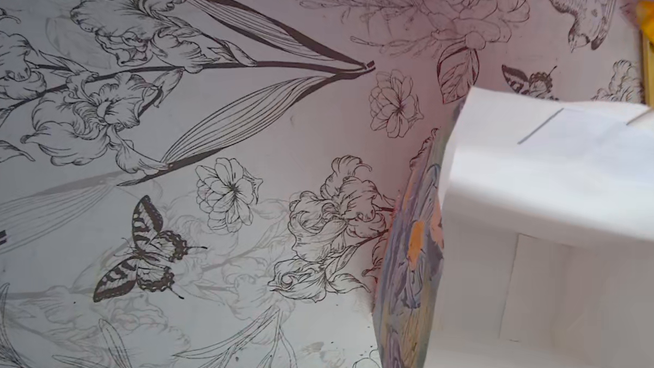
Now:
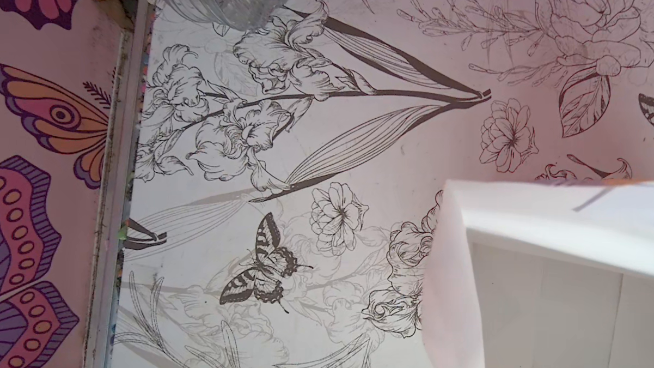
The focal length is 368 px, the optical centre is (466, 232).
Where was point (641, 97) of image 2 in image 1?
[504, 67]
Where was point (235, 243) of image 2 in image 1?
[105, 234]
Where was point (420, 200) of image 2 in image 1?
[316, 170]
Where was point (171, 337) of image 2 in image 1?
[31, 350]
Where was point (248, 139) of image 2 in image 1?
[106, 117]
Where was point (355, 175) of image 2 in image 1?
[243, 149]
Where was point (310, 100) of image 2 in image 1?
[180, 72]
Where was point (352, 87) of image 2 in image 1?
[229, 58]
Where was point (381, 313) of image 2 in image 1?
[289, 282]
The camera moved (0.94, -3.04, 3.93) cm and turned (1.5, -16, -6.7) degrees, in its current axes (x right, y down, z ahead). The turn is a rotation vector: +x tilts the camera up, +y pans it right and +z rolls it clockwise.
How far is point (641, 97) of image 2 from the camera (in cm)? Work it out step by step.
Match in image 1: (504, 67)
Lens distortion: small, but non-square pixels can throw off triangulation
Depth ≈ 34.8 cm
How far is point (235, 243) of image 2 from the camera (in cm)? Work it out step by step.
Match in image 1: (105, 234)
Lens distortion: small
With the camera's turn undone = (105, 234) rotated by (-1.5, 16, 6.7) degrees = (268, 213)
Disparity in x = 268 − 235 = 33 px
Pixels from centre = 268 − 466 = -198 px
Depth = (focal length × move right − pixels from centre × move ahead) / disparity = (368 × 0.94 − (-198) × 3.93) / 33 = (345.92 − (-778.14)) / 33 = 1124.06 / 33 = 34.1 cm
